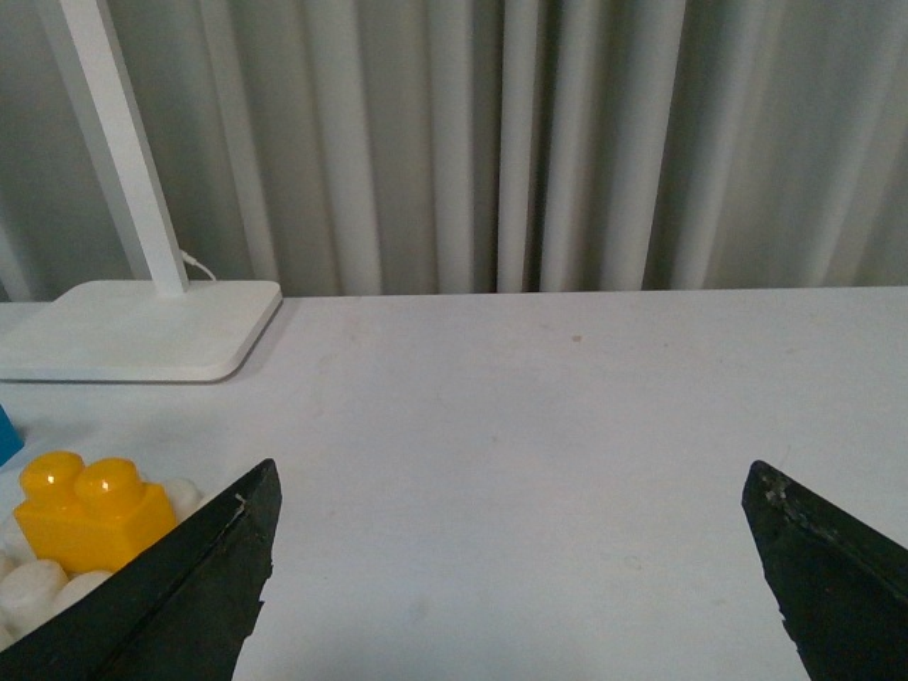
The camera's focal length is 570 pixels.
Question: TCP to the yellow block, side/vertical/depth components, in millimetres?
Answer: left: 169, down: 119, forward: 99

